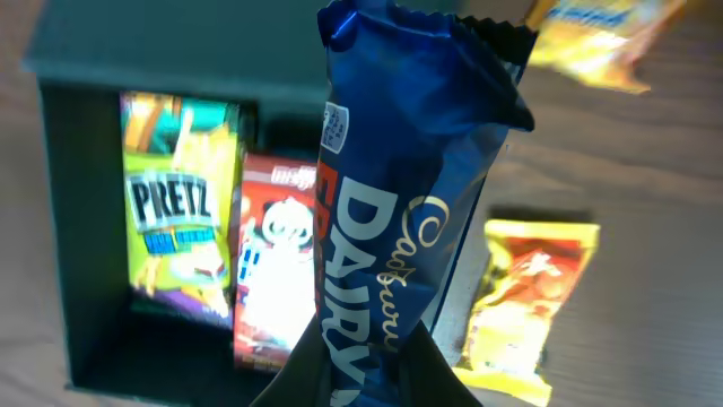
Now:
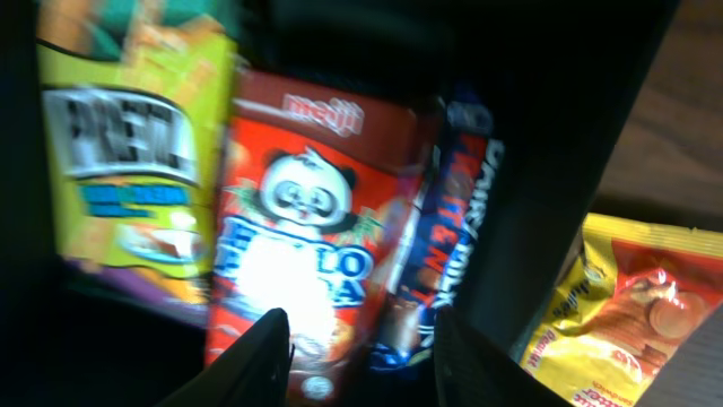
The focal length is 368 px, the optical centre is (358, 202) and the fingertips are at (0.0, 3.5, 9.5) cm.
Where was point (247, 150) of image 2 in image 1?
[253, 203]
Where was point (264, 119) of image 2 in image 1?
[262, 182]
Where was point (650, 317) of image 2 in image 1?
[536, 284]
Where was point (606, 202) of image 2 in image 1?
[500, 211]
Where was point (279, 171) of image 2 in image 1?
[273, 213]
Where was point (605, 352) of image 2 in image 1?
[514, 314]
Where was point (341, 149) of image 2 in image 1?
[308, 196]
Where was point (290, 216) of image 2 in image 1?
[281, 240]
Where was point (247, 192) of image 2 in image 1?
[255, 228]
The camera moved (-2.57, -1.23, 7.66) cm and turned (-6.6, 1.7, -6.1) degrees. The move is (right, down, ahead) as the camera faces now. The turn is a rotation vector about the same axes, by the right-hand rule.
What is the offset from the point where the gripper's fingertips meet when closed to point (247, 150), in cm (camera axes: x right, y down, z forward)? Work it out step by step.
Match in image 1: (253, 203)
Lens distortion: small
With the camera's turn undone = (253, 203) rotated by (6.6, -1.7, 6.1) degrees = (243, 148)
Shift in x = 243 - 247 = -4 px, too small to triangulate
Depth ≈ 12.5 cm
Right of the camera = (x - centre x) × depth / focal length = (247 - 358) × 12.5 / 368 = -3.8 cm
Down from the camera = (y - centre y) × depth / focal length = (150 - 202) × 12.5 / 368 = -1.8 cm
From the fingertips = (right, down, depth) - fingertips = (-3.8, -1.8, 12.5) - (0.0, 3.5, 9.5) = (-3.8, -5.3, 3.0) cm
Between the fingers? no
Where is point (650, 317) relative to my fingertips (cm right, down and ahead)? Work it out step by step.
Match in image 1: (536, 284)
Lens distortion: small
With the camera's turn undone = (536, 284) rotated by (6.6, -1.7, 6.1) degrees = (512, 257)
Shift in x = 512 - 650 = -138 px
Pixels from centre = 512 - 358 = 154 px
Depth = (focal length × move right - pixels from centre × move ahead) / shift = (368 × (-2.57) - 154 × 7.66) / (-138) = (-945.76 - 1179.64) / (-138) = -2125.4 / (-138) = 15.4 cm
Right of the camera ≈ 12.4 cm
Down from the camera ≈ 4.9 cm
From the fingertips = (right, down, depth) - fingertips = (12.4, 4.9, 15.4) - (0.0, 3.5, 9.5) = (12.4, 1.4, 5.9) cm
Between the fingers? no
